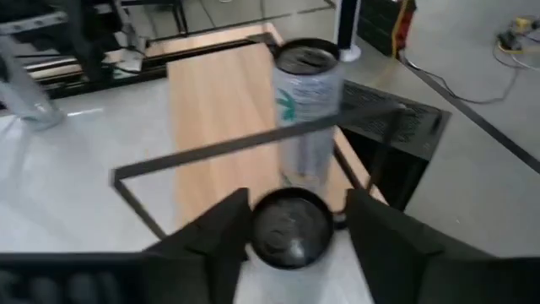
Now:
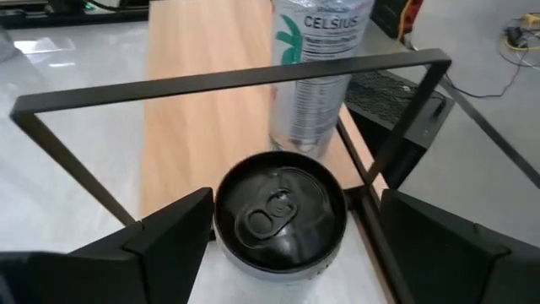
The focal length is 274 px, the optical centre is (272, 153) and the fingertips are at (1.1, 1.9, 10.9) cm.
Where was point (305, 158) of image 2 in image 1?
[306, 191]
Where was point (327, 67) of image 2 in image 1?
[313, 126]
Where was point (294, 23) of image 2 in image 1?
[289, 94]
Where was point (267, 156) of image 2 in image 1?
[279, 193]
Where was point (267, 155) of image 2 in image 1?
[278, 192]
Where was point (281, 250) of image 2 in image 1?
[291, 255]
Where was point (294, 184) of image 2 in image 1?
[299, 210]
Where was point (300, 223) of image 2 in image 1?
[304, 236]
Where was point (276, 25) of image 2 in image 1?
[276, 94]
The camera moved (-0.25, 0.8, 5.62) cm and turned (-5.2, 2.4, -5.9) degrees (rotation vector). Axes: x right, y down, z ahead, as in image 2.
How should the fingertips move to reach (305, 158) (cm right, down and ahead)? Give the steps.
Same point in image 1: (306, 191)
Lens distortion: small
Corrected for the turn = (306, 191) rotated by (5.2, -2.4, 5.9) degrees = (291, 168)
Disparity in x = 291 - 305 = -14 px
Pixels from centre = 291 - 272 = 19 px
Depth = (focal length · move right - pixels from centre · move ahead) / disparity = (274 · (-0.25) - 19 · 5.62) / (-14) = (-68.5 - 106.78) / (-14) = -175.28 / (-14) = 12.5 cm
Right of the camera = (x - centre x) · depth / focal length = (305 - 272) · 12.5 / 274 = 1.5 cm
Down from the camera = (y - centre y) · depth / focal length = (158 - 153) · 12.5 / 274 = 0.2 cm
From the fingertips = (right, down, depth) - fingertips = (1.5, 0.2, 12.5) - (1.1, 1.9, 10.9) = (0.4, -1.7, 1.6) cm
If I closed now, would that point be between the fingertips? no
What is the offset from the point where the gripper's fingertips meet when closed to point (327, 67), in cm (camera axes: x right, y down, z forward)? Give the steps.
Same point in image 1: (313, 126)
Lens distortion: small
Corrected for the turn = (313, 126) rotated by (5.2, -2.4, 5.9) degrees = (306, 105)
Disparity in y = 105 - 67 = 38 px
Pixels from centre = 105 - 153 = -48 px
Depth = (focal length · move down - pixels from centre · move ahead) / disparity = (274 · 0.8 - (-48) · 5.62) / 38 = (219.2 - (-269.76)) / 38 = 488.96 / 38 = 12.9 cm
Right of the camera = (x - centre x) · depth / focal length = (327 - 272) · 12.9 / 274 = 2.6 cm
Down from the camera = (y - centre y) · depth / focal length = (67 - 153) · 12.9 / 274 = -4.0 cm
From the fingertips = (right, down, depth) - fingertips = (2.6, -4.0, 12.9) - (1.1, 1.9, 10.9) = (1.5, -5.9, 2.0) cm
If I closed now, would that point be between the fingertips? no
